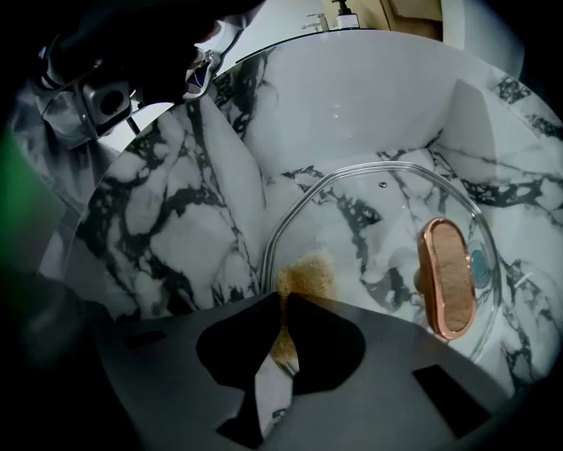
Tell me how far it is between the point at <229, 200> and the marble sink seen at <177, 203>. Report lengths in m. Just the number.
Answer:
0.054
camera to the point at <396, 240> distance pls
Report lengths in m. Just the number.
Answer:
0.120
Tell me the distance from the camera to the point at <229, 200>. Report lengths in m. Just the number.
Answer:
0.121
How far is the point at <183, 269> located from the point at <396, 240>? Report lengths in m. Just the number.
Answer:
0.191
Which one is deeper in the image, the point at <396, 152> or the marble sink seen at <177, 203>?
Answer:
point at <396, 152>
